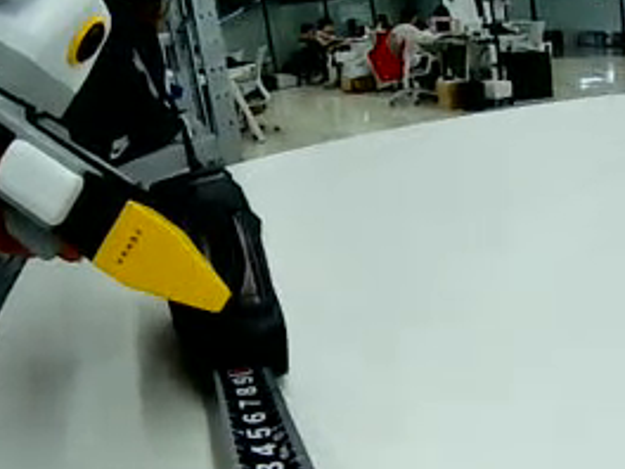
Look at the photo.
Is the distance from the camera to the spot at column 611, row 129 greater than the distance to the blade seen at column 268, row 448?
Yes
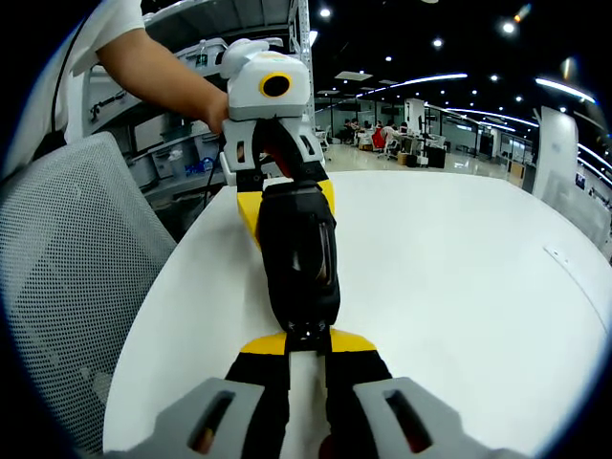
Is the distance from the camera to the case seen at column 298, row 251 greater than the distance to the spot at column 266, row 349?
Yes
